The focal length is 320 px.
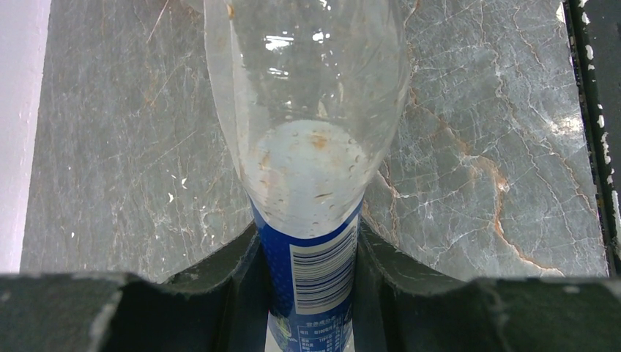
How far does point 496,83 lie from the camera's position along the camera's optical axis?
20.1 cm

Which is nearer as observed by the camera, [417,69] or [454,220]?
[454,220]

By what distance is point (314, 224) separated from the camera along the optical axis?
8.3 centimetres

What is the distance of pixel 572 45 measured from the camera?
0.18 meters

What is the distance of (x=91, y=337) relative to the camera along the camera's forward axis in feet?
0.10

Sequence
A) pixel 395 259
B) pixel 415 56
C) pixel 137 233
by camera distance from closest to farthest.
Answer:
pixel 395 259 → pixel 415 56 → pixel 137 233

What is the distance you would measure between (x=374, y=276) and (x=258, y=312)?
0.124 ft

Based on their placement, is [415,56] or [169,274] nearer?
[415,56]

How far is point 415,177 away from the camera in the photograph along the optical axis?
217 mm

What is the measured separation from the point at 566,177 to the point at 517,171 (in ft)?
0.08

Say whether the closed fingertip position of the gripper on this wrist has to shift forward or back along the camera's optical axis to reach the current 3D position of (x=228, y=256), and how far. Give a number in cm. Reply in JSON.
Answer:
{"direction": "back", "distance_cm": 5.8}

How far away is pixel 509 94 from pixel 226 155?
0.24m

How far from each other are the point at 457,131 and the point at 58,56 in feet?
2.04

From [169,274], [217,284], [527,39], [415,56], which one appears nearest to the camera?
[217,284]

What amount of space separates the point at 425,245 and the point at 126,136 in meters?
0.37

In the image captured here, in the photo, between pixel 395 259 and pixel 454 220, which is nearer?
pixel 395 259

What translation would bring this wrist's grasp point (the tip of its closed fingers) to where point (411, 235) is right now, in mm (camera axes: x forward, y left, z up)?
(65, -67, -21)

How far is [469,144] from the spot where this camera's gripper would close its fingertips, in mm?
122

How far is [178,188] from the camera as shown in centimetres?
33.3

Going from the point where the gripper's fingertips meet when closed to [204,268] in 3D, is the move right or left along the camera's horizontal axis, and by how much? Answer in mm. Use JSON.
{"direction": "left", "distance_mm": 27}

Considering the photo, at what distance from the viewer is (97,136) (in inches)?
16.71

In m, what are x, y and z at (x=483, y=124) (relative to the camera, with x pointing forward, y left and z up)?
(0.201, -0.107, 0.034)

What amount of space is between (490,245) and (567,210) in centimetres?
4.4

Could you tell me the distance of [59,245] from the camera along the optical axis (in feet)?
1.44

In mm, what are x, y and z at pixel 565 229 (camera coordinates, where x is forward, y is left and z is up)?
(175, -139, -29)

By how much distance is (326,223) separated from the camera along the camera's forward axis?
84 millimetres

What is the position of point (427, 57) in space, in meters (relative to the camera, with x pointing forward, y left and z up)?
(0.224, -0.079, 0.085)
